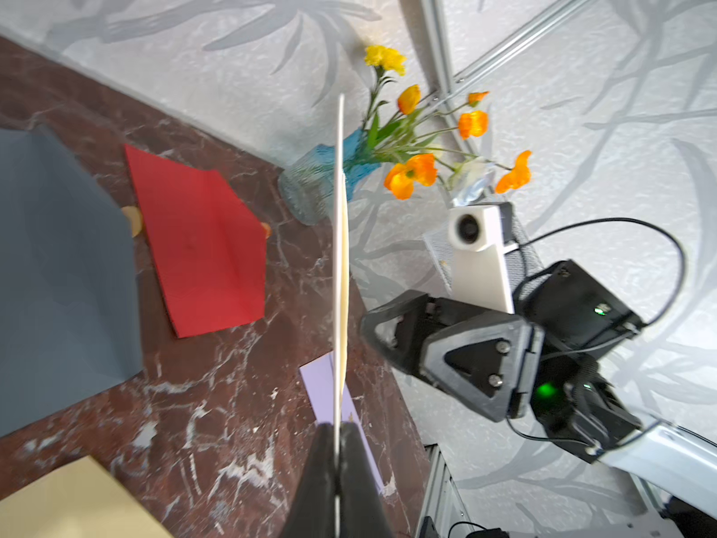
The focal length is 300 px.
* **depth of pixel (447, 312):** 9.8 inches
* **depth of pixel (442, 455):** 31.2 inches
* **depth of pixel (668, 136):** 24.8 inches
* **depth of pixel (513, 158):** 28.7 inches
